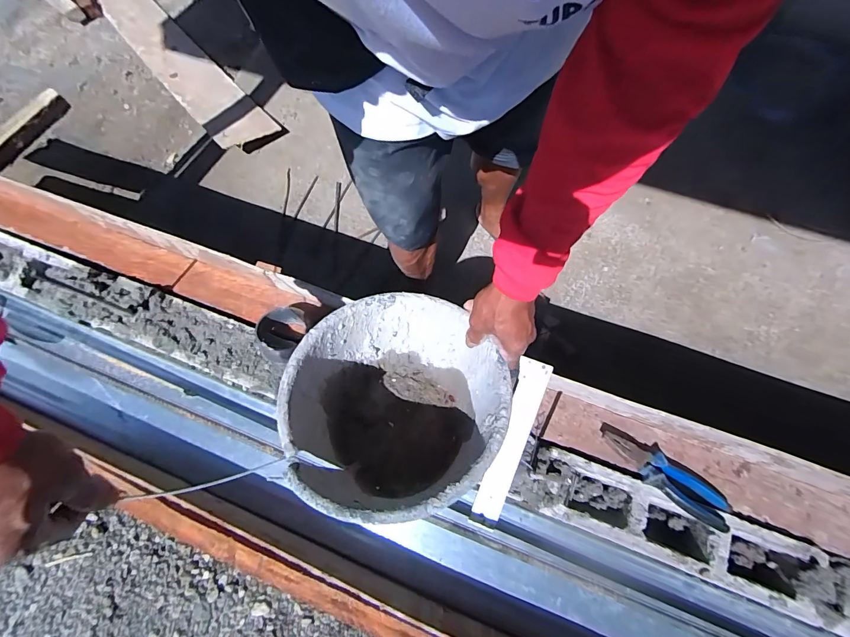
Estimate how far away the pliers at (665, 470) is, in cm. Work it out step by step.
Edges: (599, 429), (729, 526)
Actual size across the line of sight ≈ 23.7 cm
Apparent size = √((729 - 599)² + (526 - 429)²) = 162 px
Focal length ≈ 390 px
Depth = focal length × actual size / apparent size = 390 × 23.7 / 162 = 57.1 cm
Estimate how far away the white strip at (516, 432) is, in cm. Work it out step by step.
Edges: (539, 361), (483, 525)
Actual size across the line of sight ≈ 25.0 cm
Apparent size = √((539 - 483)² + (525 - 361)²) = 173 px
Depth = focal length × actual size / apparent size = 390 × 25.0 / 173 = 56.4 cm
